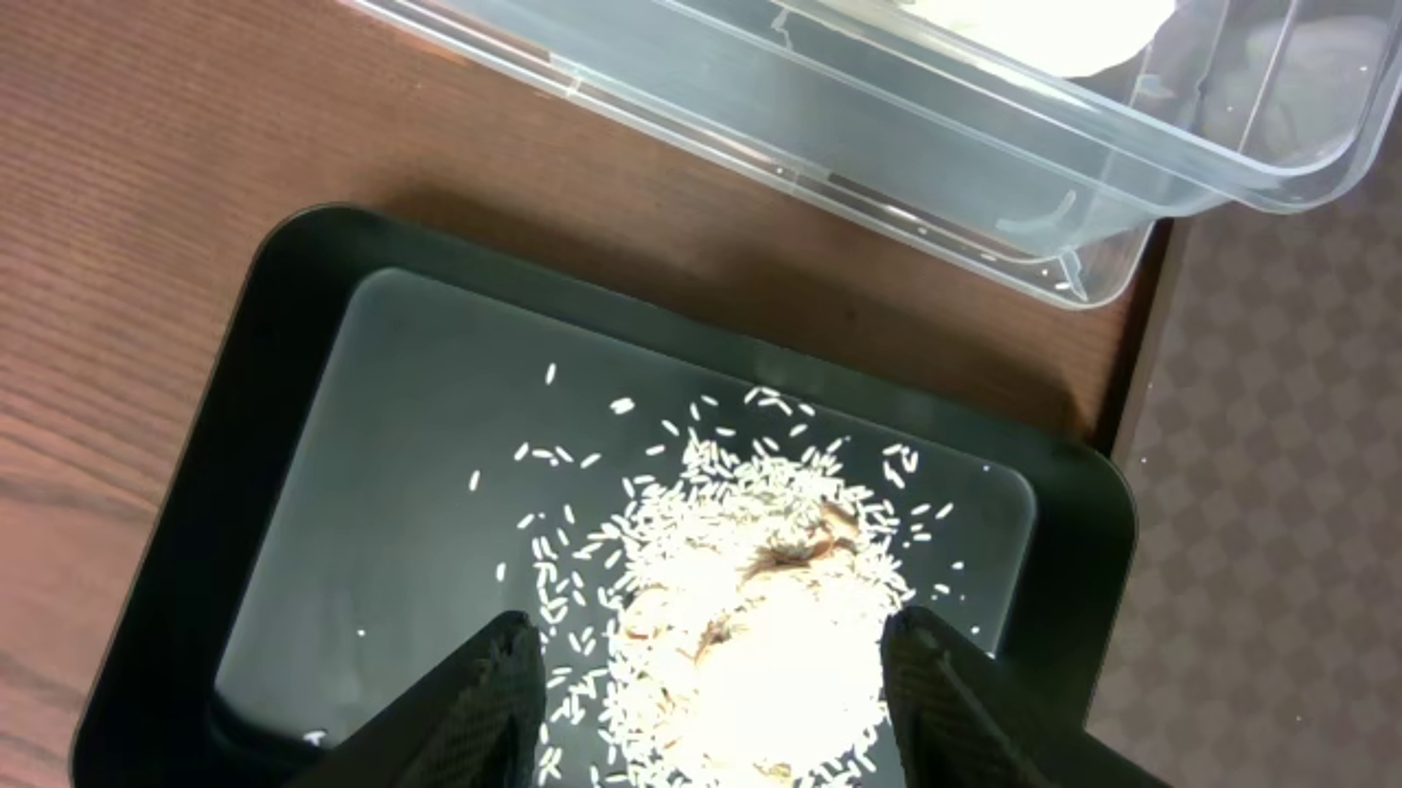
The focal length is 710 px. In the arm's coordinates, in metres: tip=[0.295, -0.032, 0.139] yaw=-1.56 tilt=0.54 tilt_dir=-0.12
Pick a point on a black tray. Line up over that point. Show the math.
Black tray: pixel (377, 397)
Where the gripper would land: (669, 528)
Offset right in the image ≈ -0.099 m
Offset up in the image ≈ 0.043 m
Image right, in the arm's axes = (cos(yaw), sin(yaw)) = (cos(-1.56), sin(-1.56)) = (0.011, -1.000)
Image up, in the arm's axes = (-sin(yaw), cos(yaw)) = (1.000, 0.011)
Move = offset right · image right + offset up · image up = -0.099 · (0.011, -1.000) + 0.043 · (1.000, 0.011) = (0.042, 0.099) m
New position = tip + move = (0.295, -0.032) + (0.042, 0.099) = (0.337, 0.067) m
Distance to move = √(0.042² + 0.099²) = 0.108 m
Lined up before moving (within 0.02 m)? 0.108 ≥ 0.02, so no
